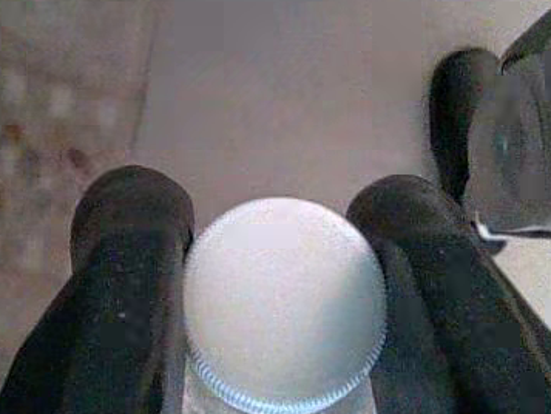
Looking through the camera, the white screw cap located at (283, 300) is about 8 cm away.
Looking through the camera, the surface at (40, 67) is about 62 cm away.
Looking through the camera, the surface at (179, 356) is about 8 cm away.
